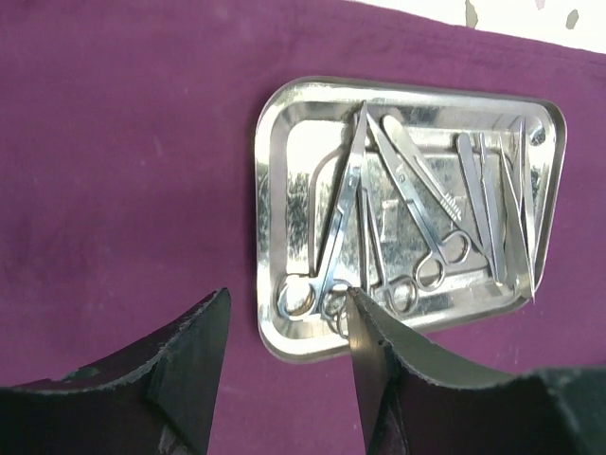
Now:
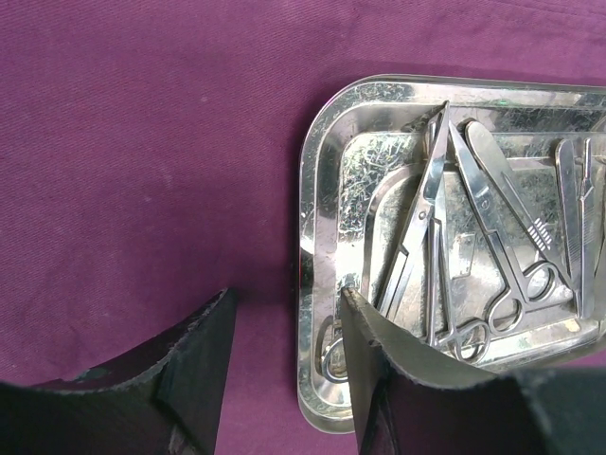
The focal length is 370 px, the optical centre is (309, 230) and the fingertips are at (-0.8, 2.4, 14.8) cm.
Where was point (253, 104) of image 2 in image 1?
[219, 95]
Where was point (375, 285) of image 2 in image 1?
[318, 240]
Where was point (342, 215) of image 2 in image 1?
[290, 182]
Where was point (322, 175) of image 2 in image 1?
[273, 151]
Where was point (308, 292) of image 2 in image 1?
[265, 241]
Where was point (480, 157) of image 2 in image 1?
[395, 143]
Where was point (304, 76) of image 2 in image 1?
[257, 78]
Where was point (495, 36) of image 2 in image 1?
[398, 55]
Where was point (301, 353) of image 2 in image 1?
[260, 294]
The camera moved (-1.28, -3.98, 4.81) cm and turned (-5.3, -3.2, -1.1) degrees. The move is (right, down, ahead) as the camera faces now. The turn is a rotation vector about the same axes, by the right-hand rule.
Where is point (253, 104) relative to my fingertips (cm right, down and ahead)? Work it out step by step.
Match in image 1: (219, 95)
Lens distortion: small
Without the rotation = (219, 95) rotated by (5.3, 3.2, 1.1) degrees = (241, 55)
Shift in y = 55 − 104 = -49 px
Pixels from centre = 55 − 230 = -175 px
Depth = (focal length × move down − pixels from centre × move ahead) ÷ shift = (370 × (-3.98) − (-175) × 4.81) ÷ (-49) = (-1472.6 − (-841.75)) ÷ (-49) = -630.85 ÷ (-49) = 12.9 cm
Right of the camera = (x − centre x) × depth ÷ focal length = (253 − 309) × 12.9 ÷ 370 = -2.0 cm
Down from the camera = (y − centre y) × depth ÷ focal length = (104 − 230) × 12.9 ÷ 370 = -4.4 cm
From the fingertips = (right, down, depth) − fingertips = (-2.0, -4.4, 12.9) − (-0.8, 2.4, 14.8) = (-1.2, -6.8, -1.9) cm
Would the fingertips close on that exact spot? no
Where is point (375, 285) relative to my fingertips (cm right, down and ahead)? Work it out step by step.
Match in image 1: (318, 240)
Lens distortion: small
Without the rotation = (318, 240) rotated by (5.3, 3.2, 1.1) degrees = (339, 206)
Shift in y = 206 − 285 = -79 px
Pixels from centre = 206 − 230 = -24 px
Depth = (focal length × move down − pixels from centre × move ahead) ÷ shift = (370 × (-3.98) − (-24) × 4.81) ÷ (-79) = (-1472.6 − (-115.44)) ÷ (-79) = -1357.16 ÷ (-79) = 17.2 cm
Right of the camera = (x − centre x) × depth ÷ focal length = (375 − 309) × 17.2 ÷ 370 = 3.1 cm
Down from the camera = (y − centre y) × depth ÷ focal length = (285 − 230) × 17.2 ÷ 370 = 2.6 cm
From the fingertips = (right, down, depth) − fingertips = (3.1, 2.6, 17.2) − (-0.8, 2.4, 14.8) = (3.9, 0.2, 2.4) cm
Would the fingertips close on that exact spot? maybe
